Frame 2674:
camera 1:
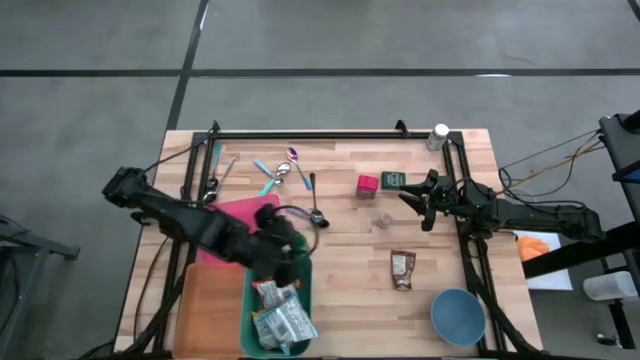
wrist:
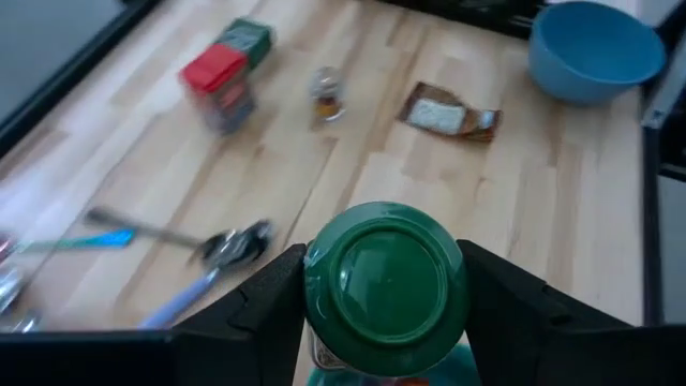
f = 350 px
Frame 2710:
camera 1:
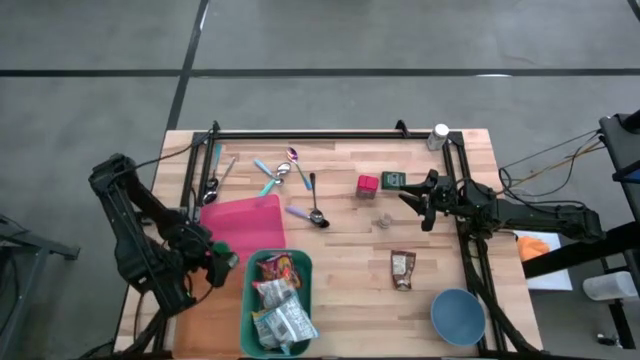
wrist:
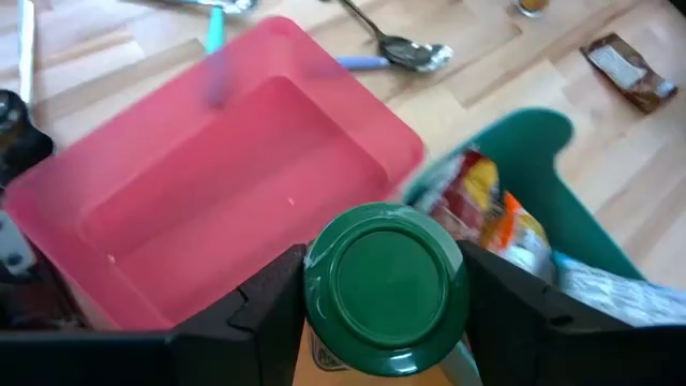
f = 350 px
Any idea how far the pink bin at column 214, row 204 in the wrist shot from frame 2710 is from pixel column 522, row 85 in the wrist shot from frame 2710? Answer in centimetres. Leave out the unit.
37.8
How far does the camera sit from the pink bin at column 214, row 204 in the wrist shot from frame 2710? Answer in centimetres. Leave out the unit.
31.1
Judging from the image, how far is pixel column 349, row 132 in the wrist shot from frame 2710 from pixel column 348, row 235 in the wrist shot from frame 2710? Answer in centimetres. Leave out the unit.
27.5
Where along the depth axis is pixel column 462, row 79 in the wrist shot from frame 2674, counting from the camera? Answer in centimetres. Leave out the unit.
48.2
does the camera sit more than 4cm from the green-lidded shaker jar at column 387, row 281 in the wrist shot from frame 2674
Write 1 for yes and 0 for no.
1
